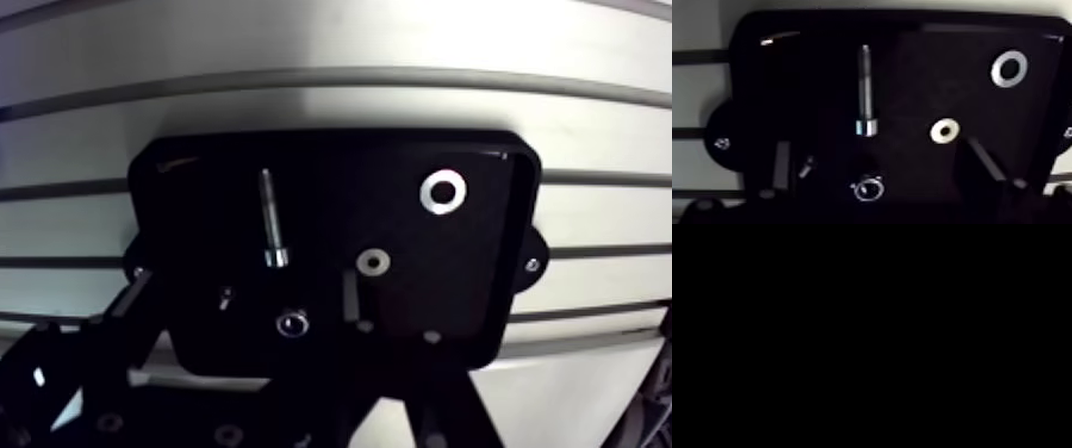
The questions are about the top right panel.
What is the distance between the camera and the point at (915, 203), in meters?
0.284 meters
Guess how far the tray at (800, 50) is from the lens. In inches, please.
8.5 inches
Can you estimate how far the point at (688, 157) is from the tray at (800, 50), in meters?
0.102 meters
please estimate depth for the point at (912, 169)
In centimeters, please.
26.7 centimeters
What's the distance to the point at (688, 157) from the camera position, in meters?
0.247 meters
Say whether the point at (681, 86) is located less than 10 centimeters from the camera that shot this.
Nope
